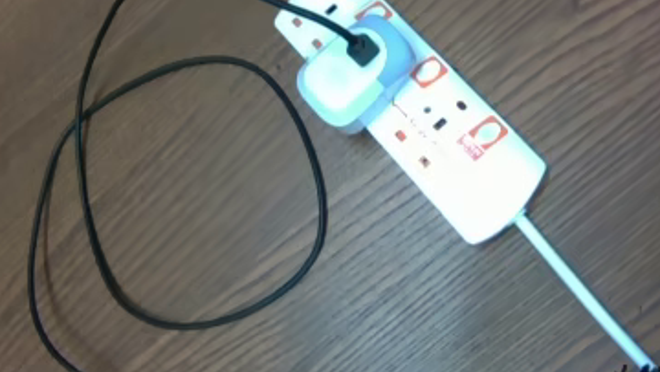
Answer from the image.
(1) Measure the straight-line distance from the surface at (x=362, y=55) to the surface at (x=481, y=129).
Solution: About 8.4 cm.
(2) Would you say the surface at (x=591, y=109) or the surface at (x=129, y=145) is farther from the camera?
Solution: The surface at (x=129, y=145).
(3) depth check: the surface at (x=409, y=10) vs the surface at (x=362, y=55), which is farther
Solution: The surface at (x=409, y=10).
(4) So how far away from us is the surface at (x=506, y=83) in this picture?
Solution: About 38.4 cm.
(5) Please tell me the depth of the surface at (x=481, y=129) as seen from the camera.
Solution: About 36.1 cm.
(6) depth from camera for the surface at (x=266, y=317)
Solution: About 40.6 cm.
